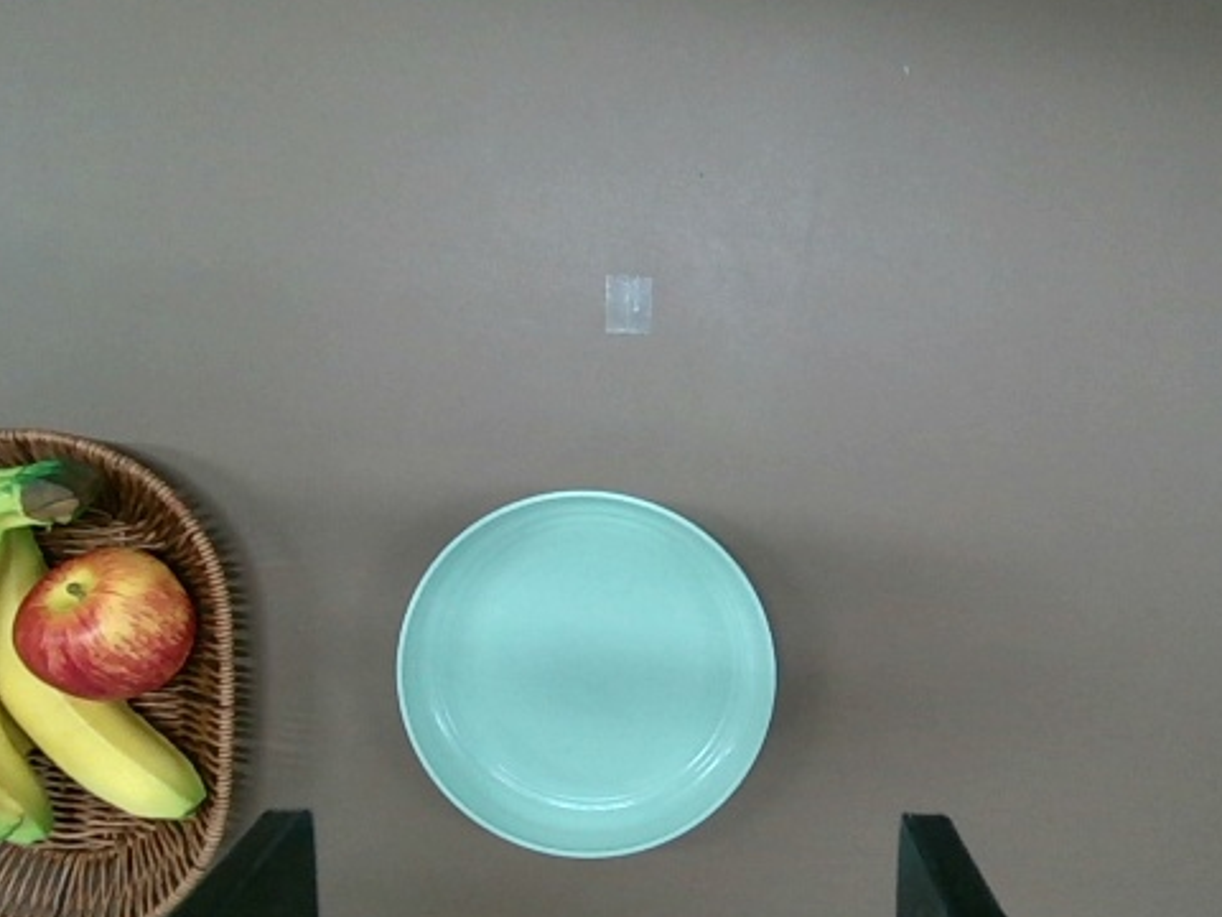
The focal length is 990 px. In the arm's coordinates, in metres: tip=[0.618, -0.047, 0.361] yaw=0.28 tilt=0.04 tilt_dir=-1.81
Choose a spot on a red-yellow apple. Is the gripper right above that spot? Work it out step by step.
Red-yellow apple: at (108, 622)
Where the gripper would land: (668, 494)
Error right in the image ≈ -0.267 m
Error up in the image ≈ -0.046 m
Image right, in the arm's axes = (cos(yaw), sin(yaw)) = (cos(0.28), sin(0.28)) = (0.961, 0.276)
Image up, in the arm's axes = (-sin(yaw), cos(yaw)) = (-0.276, 0.961)
Move = error right * image right + error up * image up = -0.267 * (0.961, 0.276) + (-0.046) * (-0.276, 0.961) = (-0.244, -0.118) m
New position = tip + move = (0.618, -0.047) + (-0.244, -0.118) = (0.374, -0.165) m
Length of the move = sqrt((-0.244)^2 + (-0.118)^2) = 0.271 m
Lined up (within 0.02 m)? 0.271 >= 0.02, so no
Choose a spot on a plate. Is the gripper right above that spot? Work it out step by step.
Plate: at (589, 661)
Where the gripper would land: (668, 494)
Error right in the image ≈ -0.044 m
Error up in the image ≈ -0.089 m
Image right, in the arm's axes = (cos(yaw), sin(yaw)) = (cos(0.28), sin(0.28)) = (0.961, 0.276)
Image up, in the arm's axes = (-sin(yaw), cos(yaw)) = (-0.276, 0.961)
Move = error right * image right + error up * image up = -0.044 * (0.961, 0.276) + (-0.089) * (-0.276, 0.961) = (-0.018, -0.098) m
New position = tip + move = (0.618, -0.047) + (-0.018, -0.098) = (0.600, -0.145) m
Length of the move = sqrt((-0.018)^2 + (-0.098)^2) = 0.100 m
Lined up (within 0.02 m)? 0.100 >= 0.02, so no
